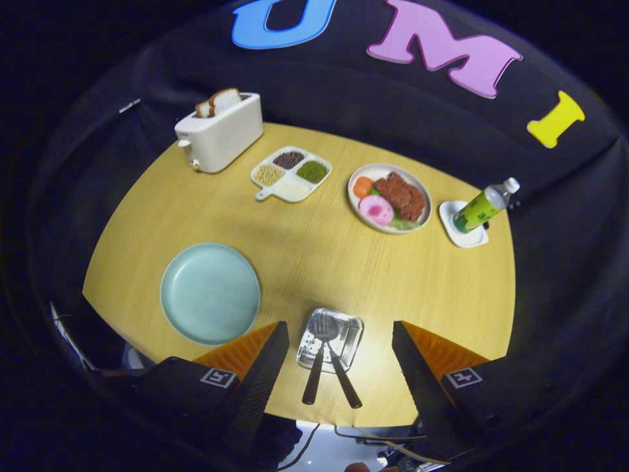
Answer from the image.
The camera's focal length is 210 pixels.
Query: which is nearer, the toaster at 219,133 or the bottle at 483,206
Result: The bottle.
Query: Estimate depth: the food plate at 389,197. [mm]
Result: 420 mm.
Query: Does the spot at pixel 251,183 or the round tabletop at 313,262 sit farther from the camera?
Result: The spot at pixel 251,183.
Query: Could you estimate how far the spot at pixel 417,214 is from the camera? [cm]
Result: 39.2 cm.
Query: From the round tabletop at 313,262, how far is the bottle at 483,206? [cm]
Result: 34.6 cm.
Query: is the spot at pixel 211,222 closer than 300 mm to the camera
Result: No.
